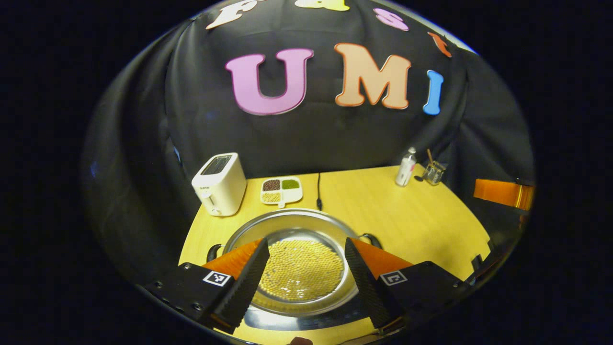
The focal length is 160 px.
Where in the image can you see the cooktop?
[306, 320]

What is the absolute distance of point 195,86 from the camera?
389mm

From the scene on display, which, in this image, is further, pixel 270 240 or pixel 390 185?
pixel 390 185

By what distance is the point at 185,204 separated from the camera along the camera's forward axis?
617 mm

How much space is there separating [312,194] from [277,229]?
252 mm

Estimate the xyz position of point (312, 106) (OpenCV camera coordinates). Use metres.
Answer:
(0.020, -0.283, 0.503)

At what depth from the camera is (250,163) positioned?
633 millimetres

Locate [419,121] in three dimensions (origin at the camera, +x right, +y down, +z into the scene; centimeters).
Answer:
(53.5, -28.8, 54.4)

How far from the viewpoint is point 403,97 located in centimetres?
46.7

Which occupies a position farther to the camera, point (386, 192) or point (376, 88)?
point (386, 192)

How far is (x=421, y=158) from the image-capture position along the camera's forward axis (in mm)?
679

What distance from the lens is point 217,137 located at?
0.544 metres

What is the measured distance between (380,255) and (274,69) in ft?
1.983

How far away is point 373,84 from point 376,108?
112 mm

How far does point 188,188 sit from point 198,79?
0.602m

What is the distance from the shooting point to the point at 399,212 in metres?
0.460

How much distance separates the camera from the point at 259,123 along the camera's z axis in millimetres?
536

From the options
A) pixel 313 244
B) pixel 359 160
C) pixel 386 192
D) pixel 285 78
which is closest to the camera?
pixel 313 244
